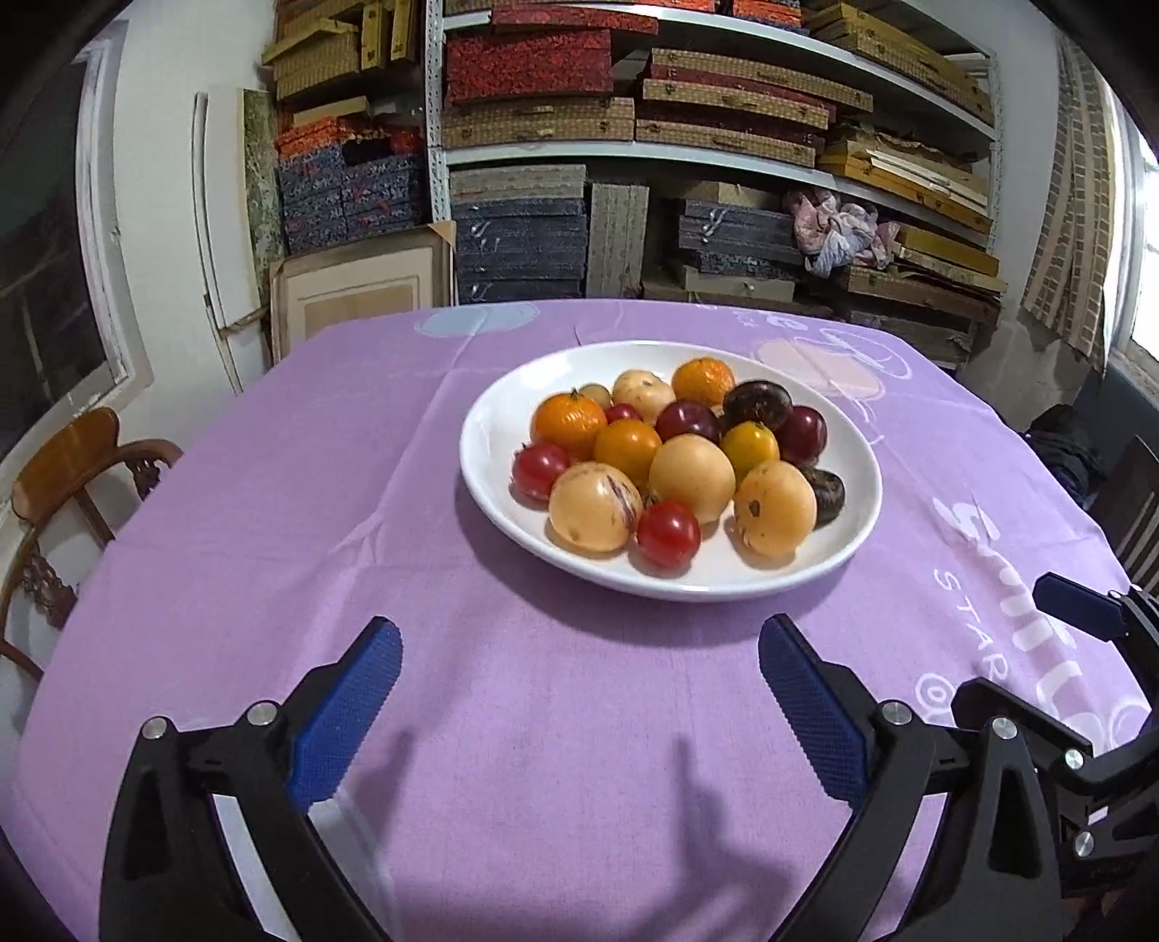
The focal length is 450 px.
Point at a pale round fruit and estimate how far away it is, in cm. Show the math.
Pixel: (689, 472)
Edge pixels: (655, 457), (732, 496)
Apparent span = sqrt((732 - 655)^2 + (496 - 457)^2) = 86 px
True span ≈ 4.3 cm
Distance = focal length * true span / apparent span = 450 * 4.3 / 86 = 22.5 cm
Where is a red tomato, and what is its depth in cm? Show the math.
Pixel: (666, 535)
Edge pixels: (641, 515), (694, 553)
Apparent span = sqrt((694 - 641)^2 + (553 - 515)^2) = 65 px
True span ≈ 3.0 cm
Distance = focal length * true span / apparent span = 450 * 3.0 / 65 = 20.8 cm
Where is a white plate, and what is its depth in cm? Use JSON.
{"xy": [497, 423], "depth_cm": 28.3}
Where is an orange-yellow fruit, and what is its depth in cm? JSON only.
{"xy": [702, 380], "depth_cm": 29.5}
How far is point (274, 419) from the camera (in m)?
0.358
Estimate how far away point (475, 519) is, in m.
0.252
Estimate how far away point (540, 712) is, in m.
0.164
